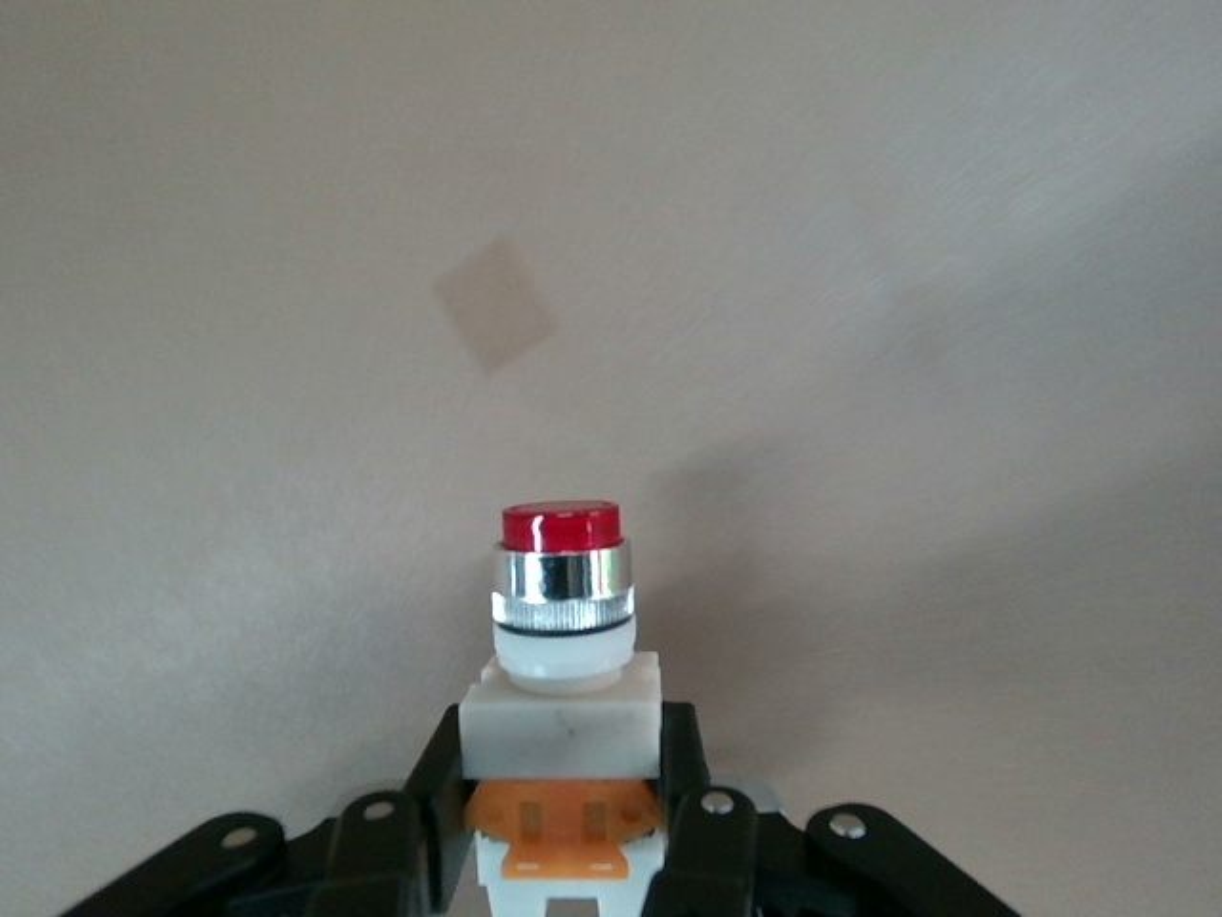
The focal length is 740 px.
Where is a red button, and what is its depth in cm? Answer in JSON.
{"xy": [548, 526], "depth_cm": 14.1}
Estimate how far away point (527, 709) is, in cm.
13.9
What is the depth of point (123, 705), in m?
0.209
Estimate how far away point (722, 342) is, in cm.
18.8
